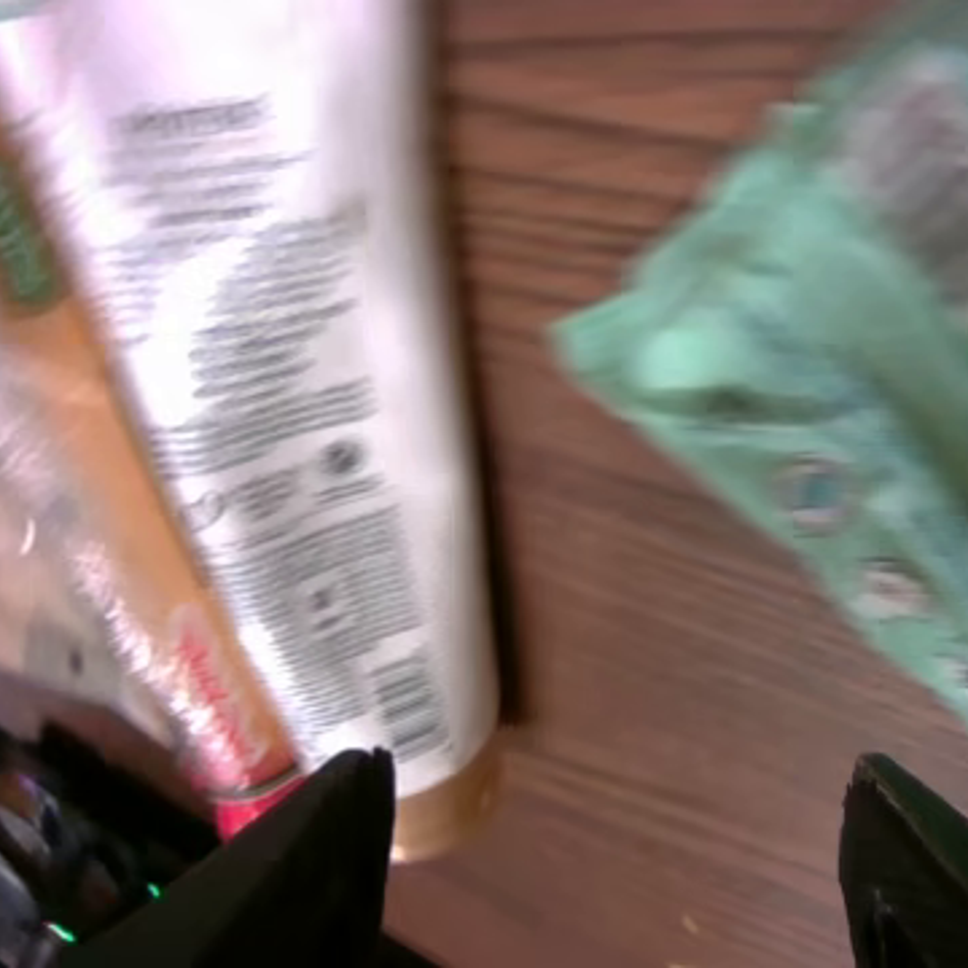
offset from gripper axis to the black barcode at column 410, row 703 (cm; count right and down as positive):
[-4.5, 5.3]
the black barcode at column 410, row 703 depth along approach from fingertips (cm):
8.2
